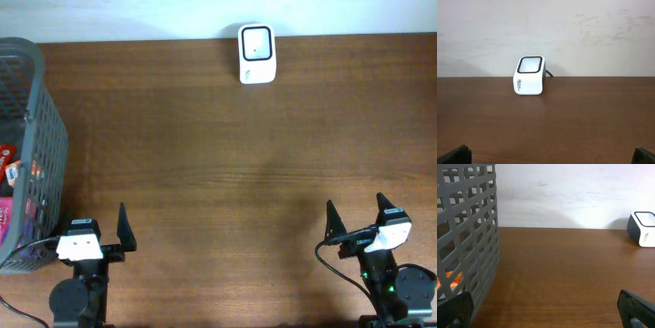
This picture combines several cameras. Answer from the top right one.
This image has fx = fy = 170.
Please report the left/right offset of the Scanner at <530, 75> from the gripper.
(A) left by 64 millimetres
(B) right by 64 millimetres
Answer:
(A) left by 64 millimetres
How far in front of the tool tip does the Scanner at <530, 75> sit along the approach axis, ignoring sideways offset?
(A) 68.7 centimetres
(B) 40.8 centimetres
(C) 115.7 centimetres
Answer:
(B) 40.8 centimetres
